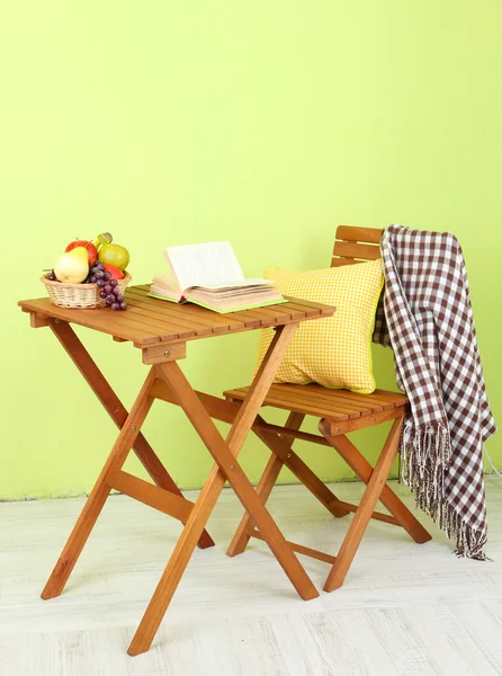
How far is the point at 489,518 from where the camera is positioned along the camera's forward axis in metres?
3.58

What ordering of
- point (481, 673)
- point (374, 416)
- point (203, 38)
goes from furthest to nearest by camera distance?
point (203, 38), point (374, 416), point (481, 673)

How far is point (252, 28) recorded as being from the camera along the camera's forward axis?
363 centimetres

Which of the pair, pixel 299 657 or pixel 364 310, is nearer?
pixel 299 657

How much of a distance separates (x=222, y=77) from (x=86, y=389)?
130cm

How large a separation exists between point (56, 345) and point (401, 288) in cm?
136

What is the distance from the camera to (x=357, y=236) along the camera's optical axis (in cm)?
345

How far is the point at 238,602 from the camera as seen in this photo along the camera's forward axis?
9.50 ft

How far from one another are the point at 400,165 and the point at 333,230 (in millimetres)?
375

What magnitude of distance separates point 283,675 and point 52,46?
7.56ft

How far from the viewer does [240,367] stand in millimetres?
3861

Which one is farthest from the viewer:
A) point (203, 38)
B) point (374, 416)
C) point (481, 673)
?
point (203, 38)

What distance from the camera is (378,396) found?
313 centimetres

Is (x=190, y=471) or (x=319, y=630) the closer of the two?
(x=319, y=630)

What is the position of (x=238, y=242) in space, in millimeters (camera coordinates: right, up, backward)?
(-51, 372, -3768)

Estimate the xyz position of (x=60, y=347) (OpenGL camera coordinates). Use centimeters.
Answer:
(-73, -4, -370)

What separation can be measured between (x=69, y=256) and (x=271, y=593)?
1.19 m

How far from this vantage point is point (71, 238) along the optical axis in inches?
143

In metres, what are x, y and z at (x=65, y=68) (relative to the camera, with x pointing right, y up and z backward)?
(-0.67, 0.98, -3.51)

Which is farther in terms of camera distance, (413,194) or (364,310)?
(413,194)

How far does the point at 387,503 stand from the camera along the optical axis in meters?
3.22

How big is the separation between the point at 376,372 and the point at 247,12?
1494 mm

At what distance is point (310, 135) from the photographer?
376 cm
